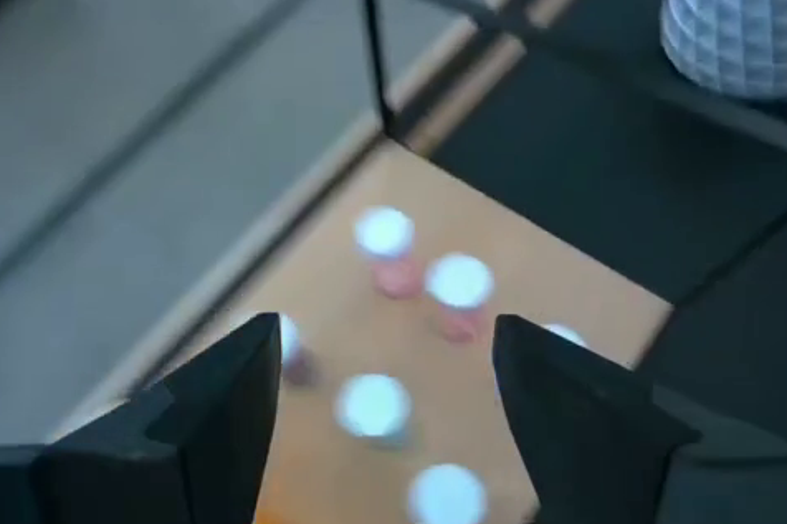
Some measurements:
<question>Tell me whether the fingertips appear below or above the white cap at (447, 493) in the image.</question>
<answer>Above</answer>
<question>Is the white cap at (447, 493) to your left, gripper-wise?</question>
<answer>No</answer>
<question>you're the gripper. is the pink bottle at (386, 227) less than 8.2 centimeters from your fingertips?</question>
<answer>No</answer>
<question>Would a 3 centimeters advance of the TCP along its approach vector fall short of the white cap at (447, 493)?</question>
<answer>Yes</answer>
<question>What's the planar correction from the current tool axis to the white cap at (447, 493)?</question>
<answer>Right by 3.1 centimeters / down by 10.6 centimeters</answer>
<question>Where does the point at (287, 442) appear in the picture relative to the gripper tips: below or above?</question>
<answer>Below</answer>
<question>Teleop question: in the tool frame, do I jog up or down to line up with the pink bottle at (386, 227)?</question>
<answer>Down</answer>
